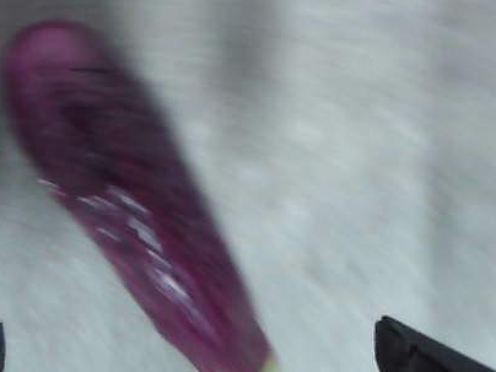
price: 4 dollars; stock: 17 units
What is the forward (approach-axis) distance from the jaw tips to the eggplant near column 139, row 219, in centimeters? Round it. Answer: 5
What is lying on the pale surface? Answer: an eggplant
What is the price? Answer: 4 dollars
Should the hand be moved left or right to match up with the eggplant near column 139, row 219? Answer: left
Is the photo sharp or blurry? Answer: blurry
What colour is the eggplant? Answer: dark purple
